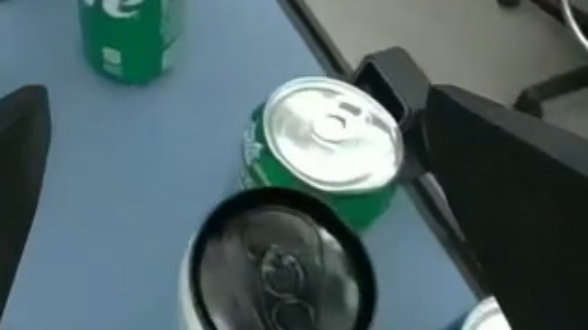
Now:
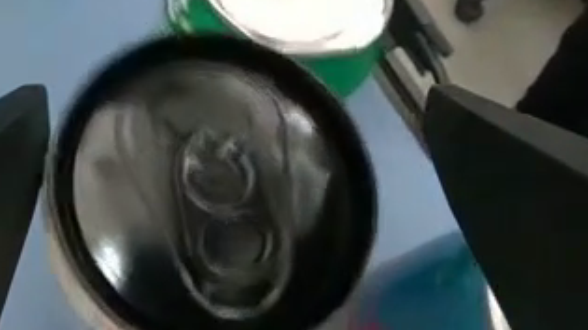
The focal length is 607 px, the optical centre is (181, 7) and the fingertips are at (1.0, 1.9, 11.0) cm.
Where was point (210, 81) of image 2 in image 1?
[276, 218]
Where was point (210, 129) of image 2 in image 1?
[277, 248]
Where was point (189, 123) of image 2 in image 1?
[264, 245]
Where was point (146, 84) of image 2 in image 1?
[238, 222]
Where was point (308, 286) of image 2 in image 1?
out of view
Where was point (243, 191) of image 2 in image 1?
[297, 284]
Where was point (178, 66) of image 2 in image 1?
[256, 210]
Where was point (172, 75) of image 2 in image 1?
[253, 216]
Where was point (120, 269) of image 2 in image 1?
out of view
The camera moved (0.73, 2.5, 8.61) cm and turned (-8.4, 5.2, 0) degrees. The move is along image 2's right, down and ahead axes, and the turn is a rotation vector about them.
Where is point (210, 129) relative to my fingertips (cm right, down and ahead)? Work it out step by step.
In image 1: (277, 248)
Lens distortion: small, but the shift is too small to rely on once the turn is undone
Depth by eye: about 10.9 cm
Right of the camera = (x - centre x) * depth / focal length = (210 - 181) * 10.9 / 607 = 0.5 cm
Down from the camera = (y - centre y) * depth / focal length = (129 - 7) * 10.9 / 607 = 2.2 cm
Offset = (right, down, depth) - fingertips = (0.5, 2.2, 10.9) - (1.0, 1.9, 11.0) = (-0.5, 0.3, -0.1) cm
If I closed now, would that point be between the fingertips? yes
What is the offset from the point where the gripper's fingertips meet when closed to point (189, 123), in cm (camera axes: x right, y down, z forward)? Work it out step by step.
In image 1: (264, 245)
Lens distortion: small, but the shift is too small to rely on once the turn is undone
Depth by eye: about 10.9 cm
Right of the camera = (x - centre x) * depth / focal length = (189 - 181) * 10.9 / 607 = 0.1 cm
Down from the camera = (y - centre y) * depth / focal length = (123 - 7) * 10.9 / 607 = 2.1 cm
Offset = (right, down, depth) - fingertips = (0.1, 2.1, 10.9) - (1.0, 1.9, 11.0) = (-0.9, 0.2, -0.1) cm
If I closed now, would that point be between the fingertips? yes
